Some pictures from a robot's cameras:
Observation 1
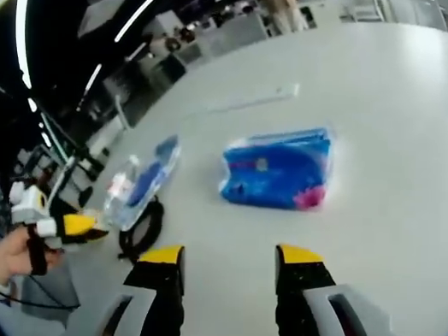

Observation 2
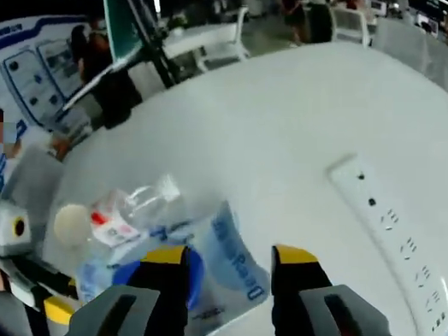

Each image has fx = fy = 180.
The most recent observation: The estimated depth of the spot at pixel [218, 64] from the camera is 125.4 centimetres.
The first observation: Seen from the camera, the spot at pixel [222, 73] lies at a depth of 60.8 centimetres.
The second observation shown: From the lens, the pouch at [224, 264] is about 13.9 centimetres away.
